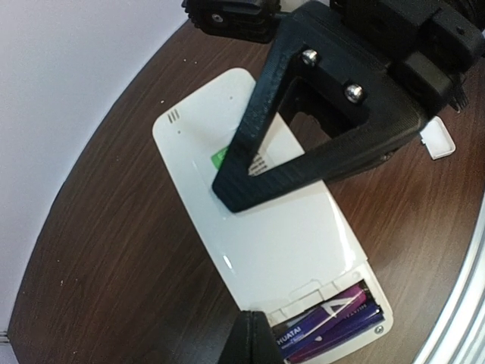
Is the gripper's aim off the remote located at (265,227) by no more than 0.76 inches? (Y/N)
N
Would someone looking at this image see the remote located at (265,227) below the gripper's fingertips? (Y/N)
N.
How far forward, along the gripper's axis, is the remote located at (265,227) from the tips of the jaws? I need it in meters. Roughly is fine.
0.02 meters ahead.
